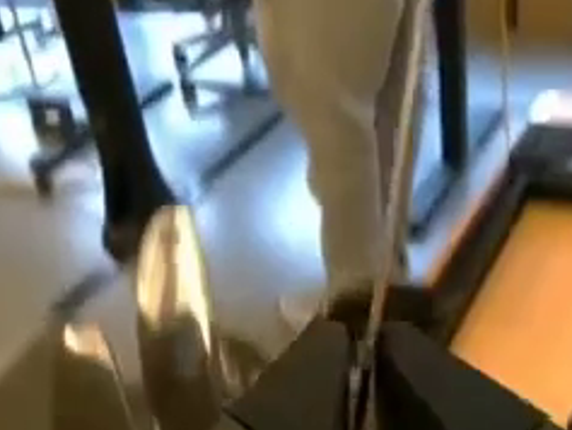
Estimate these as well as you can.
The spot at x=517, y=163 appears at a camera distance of 53.7 cm.
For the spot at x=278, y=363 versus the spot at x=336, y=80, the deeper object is the spot at x=336, y=80.
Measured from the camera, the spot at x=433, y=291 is 42.3 cm away.
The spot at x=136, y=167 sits 211.4 cm from the camera.
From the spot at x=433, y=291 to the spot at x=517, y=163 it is 15.8 cm.
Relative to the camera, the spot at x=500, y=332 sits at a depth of 41.9 cm.
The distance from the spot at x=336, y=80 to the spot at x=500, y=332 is 91.7 cm.
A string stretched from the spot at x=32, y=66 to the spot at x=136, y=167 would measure 150.3 cm.
